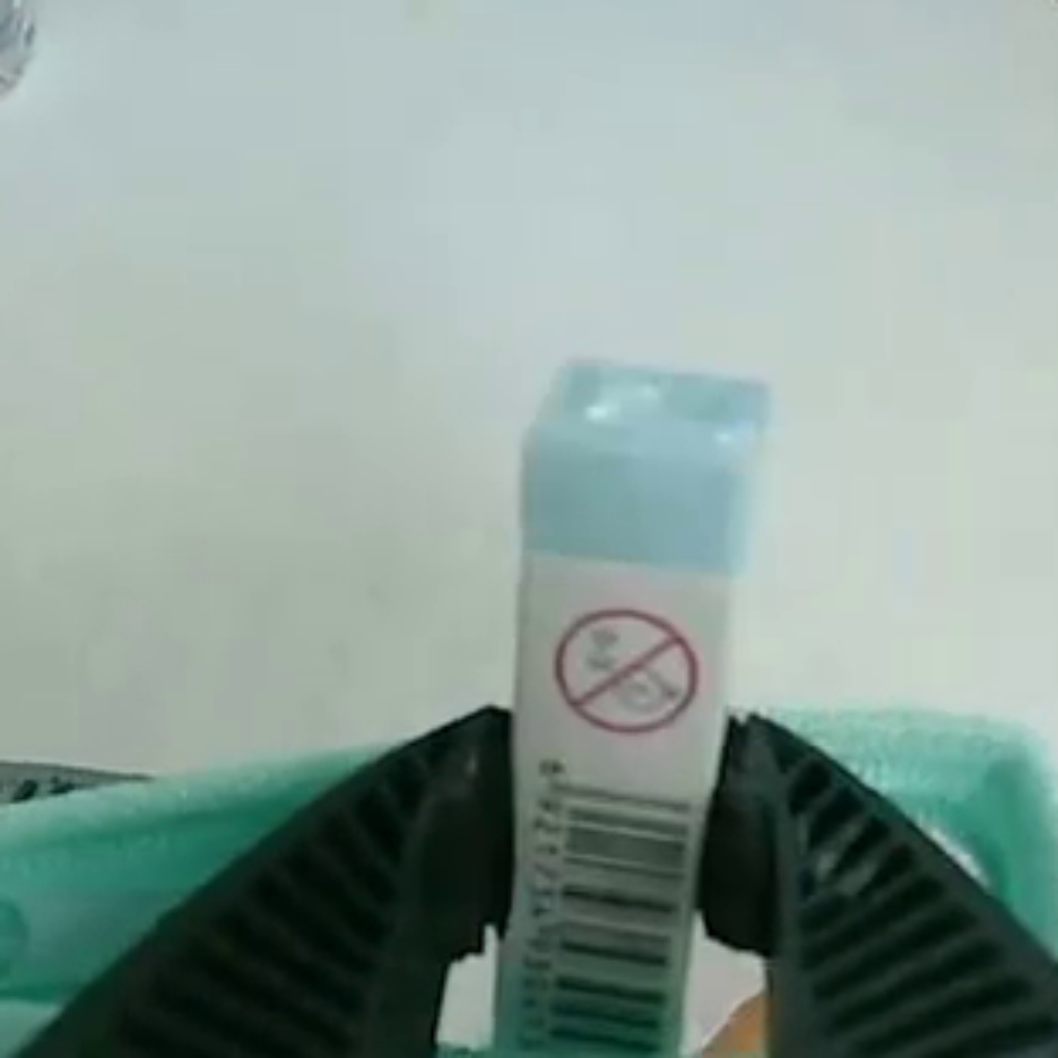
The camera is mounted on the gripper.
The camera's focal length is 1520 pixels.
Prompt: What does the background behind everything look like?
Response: a plain, pale white surface

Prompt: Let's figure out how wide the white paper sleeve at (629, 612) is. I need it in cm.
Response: 1.6 centimetres

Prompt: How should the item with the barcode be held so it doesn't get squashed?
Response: gently, by its sides

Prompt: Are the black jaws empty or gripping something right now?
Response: gripping something

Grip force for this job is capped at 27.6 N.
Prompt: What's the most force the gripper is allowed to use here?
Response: 27.6 N

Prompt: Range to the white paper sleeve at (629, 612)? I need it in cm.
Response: 12.4 centimetres

